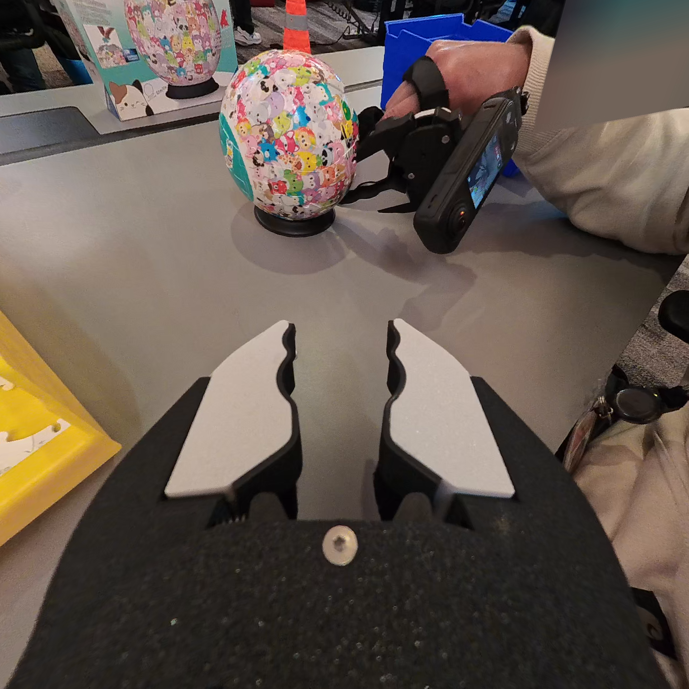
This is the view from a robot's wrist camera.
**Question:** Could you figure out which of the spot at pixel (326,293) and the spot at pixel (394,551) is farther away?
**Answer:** the spot at pixel (326,293)

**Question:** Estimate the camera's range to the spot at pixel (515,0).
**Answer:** around 124.3 inches

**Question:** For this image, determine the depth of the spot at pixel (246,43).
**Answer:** around 99.3 inches

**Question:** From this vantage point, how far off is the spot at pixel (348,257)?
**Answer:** around 12.0 inches

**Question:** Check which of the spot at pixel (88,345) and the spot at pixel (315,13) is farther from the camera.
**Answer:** the spot at pixel (315,13)

